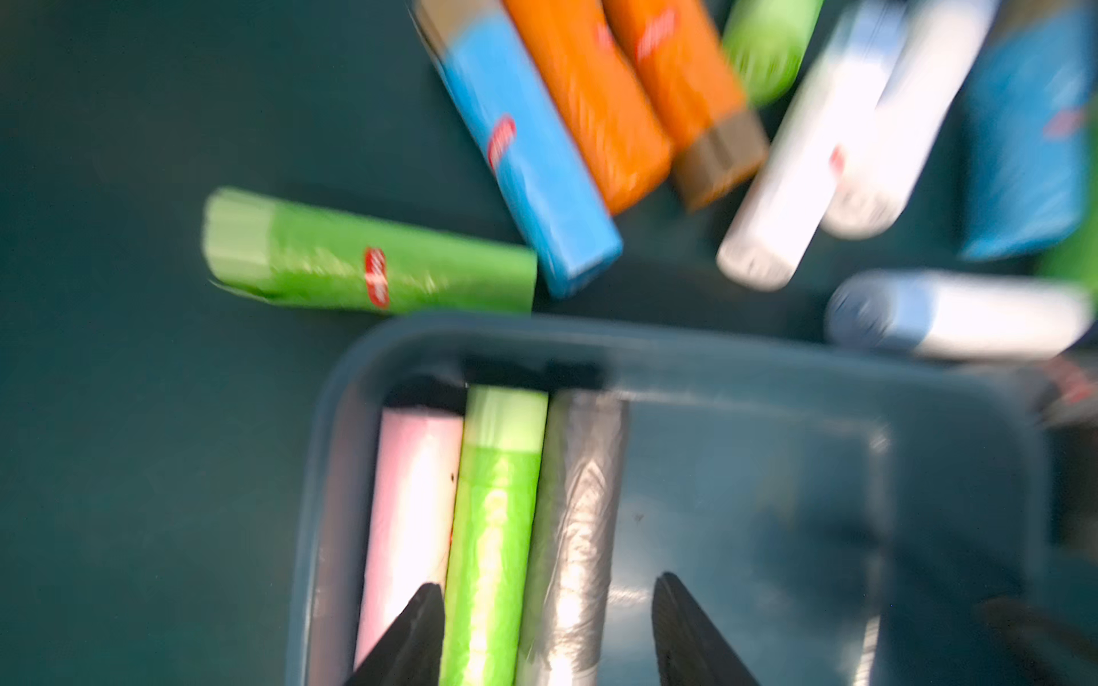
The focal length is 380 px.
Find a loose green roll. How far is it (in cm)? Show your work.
Position in the image: (367, 267)
Edge pixels: (358, 308), (376, 219)
Apparent size = √((376 − 358)² + (308 − 219)²) = 91 px
Actual size ≈ 4.0 cm
Depth = focal length × actual size / apparent size = 380 × 4.0 / 91 = 16.7 cm
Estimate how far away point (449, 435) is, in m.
0.182
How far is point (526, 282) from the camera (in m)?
0.186
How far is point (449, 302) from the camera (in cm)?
18.1
